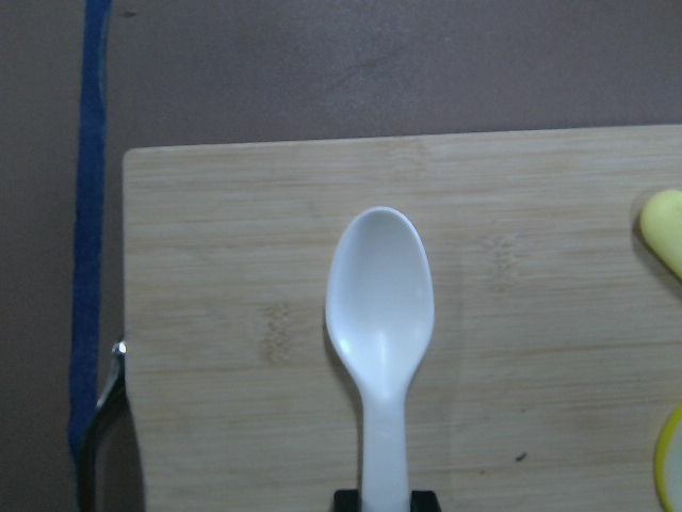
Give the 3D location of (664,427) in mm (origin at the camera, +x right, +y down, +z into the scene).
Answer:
(103, 55, 157)

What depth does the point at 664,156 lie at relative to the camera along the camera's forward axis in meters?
0.166

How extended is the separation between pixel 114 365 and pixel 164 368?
21mm

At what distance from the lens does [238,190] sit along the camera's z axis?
162 millimetres

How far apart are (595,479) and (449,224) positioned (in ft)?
0.307

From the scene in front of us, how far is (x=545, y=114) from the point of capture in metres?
0.180

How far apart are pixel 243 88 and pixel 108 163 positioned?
2.17 inches

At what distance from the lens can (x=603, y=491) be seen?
0.514 ft

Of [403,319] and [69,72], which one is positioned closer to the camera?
[403,319]

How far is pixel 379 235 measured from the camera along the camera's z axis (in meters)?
0.156

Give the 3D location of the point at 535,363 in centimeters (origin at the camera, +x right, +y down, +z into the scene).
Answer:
(6.2, 3.5, 16.0)

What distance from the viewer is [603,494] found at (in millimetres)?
157

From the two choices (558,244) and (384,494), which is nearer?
(384,494)

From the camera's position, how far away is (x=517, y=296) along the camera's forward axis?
0.529 ft

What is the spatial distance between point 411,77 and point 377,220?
60 mm

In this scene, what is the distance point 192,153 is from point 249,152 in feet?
0.062

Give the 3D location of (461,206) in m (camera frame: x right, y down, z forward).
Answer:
(0.040, -0.016, 0.164)

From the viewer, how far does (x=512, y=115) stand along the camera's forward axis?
179 mm

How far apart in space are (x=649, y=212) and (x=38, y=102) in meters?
0.213

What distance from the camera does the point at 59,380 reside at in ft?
0.552
